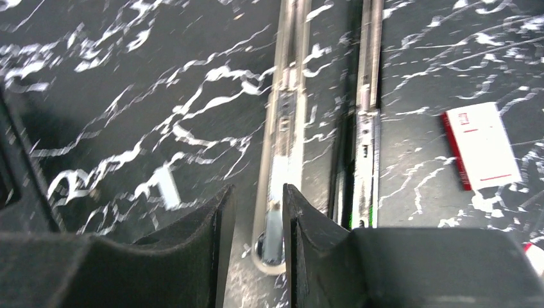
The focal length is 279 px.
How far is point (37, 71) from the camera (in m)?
0.270
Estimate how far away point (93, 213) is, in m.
0.239
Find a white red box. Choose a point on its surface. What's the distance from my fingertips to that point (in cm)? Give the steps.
Where the fingertips would meet: at (257, 189), depth: about 14.9 cm
White red box: at (483, 145), depth: about 22.5 cm
Forward = object depth - fingertip depth = 22.5 - 14.9 = 7.6 cm
Right of the fingertips: about 18.0 cm
Down from the fingertips: about -2.8 cm
Total distance = sqrt(forward^2 + right^2 + down^2) = sqrt(7.6^2 + 18.0^2 + (-2.8)^2) = 19.7 cm
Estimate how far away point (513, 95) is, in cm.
24.3
